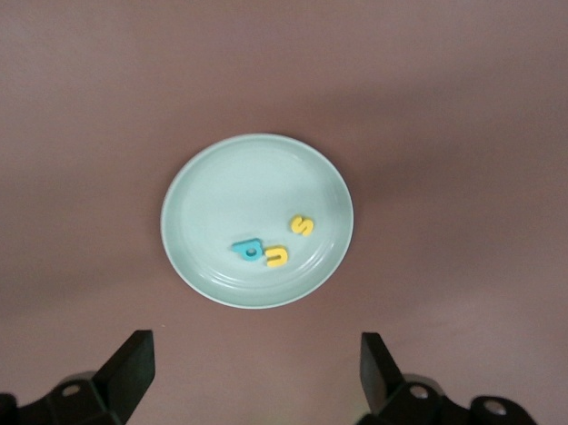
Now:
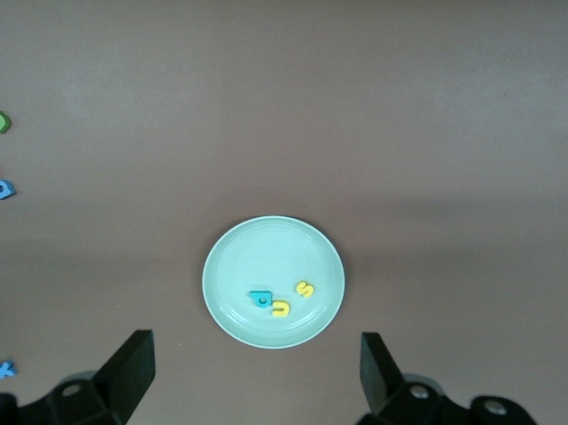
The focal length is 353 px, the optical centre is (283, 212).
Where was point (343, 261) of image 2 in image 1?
[345, 179]
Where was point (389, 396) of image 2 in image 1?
on the gripper
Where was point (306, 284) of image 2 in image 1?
[303, 219]
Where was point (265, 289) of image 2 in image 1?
[252, 236]
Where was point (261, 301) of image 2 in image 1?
[249, 253]
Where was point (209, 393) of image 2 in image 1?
[212, 370]
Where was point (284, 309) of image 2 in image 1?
[281, 255]
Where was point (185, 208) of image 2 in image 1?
[114, 151]
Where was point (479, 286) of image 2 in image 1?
[518, 175]
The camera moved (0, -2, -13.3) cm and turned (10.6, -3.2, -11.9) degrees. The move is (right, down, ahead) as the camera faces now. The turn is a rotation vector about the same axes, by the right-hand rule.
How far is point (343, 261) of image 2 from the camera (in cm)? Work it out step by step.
In image 1: (345, 179)
Lens distortion: small
Corrected for the turn = (345, 179) rotated by (-10.6, 3.2, 11.9) degrees = (364, 260)
Parallax in x = 364 - 343 = 21 px
Pixels from centre = 364 - 283 = 81 px
Depth = (focal length * move right - pixels from centre * move ahead) / parallax = (353 * 0 - 81 * (-13.3)) / 21 = (0 - (-1077.3)) / 21 = 1077.3 / 21 = 51.3 cm
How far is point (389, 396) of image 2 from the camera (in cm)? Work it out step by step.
In image 1: it moves with the camera, so can't triangulate
Depth by eye: about 11.2 cm
